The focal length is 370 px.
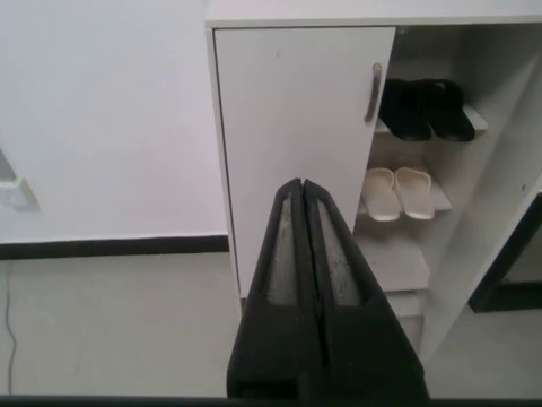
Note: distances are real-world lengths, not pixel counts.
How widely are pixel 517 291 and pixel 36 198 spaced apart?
1298 millimetres

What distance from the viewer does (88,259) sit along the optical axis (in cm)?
111.1

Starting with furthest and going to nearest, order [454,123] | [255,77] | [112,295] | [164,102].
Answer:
[112,295] → [164,102] → [454,123] → [255,77]

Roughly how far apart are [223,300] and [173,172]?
1.233 feet

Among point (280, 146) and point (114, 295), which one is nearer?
point (280, 146)

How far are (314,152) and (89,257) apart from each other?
0.84 metres

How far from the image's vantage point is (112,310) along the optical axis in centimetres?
100.2

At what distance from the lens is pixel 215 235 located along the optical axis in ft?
3.60

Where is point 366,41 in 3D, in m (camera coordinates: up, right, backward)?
(0.213, 0.125, -0.487)

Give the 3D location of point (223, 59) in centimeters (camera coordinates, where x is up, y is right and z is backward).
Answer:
(18.6, -6.3, -48.1)

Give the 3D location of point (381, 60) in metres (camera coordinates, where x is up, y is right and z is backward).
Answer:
(0.195, 0.150, -0.507)

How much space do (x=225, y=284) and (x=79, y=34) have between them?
69.8 cm

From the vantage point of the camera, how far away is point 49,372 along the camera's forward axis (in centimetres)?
89.1

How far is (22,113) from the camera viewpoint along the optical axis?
80.8 cm

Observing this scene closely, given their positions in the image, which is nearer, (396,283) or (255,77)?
(255,77)

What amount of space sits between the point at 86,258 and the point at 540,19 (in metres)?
1.18

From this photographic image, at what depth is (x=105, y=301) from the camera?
3.348ft

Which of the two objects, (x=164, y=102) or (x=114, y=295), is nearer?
(x=164, y=102)

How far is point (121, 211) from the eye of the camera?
1.02 metres

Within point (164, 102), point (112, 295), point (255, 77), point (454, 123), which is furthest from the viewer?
point (112, 295)

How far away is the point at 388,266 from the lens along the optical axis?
3.118 feet

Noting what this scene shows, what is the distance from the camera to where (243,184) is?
627 millimetres

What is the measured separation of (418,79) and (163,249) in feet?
2.68
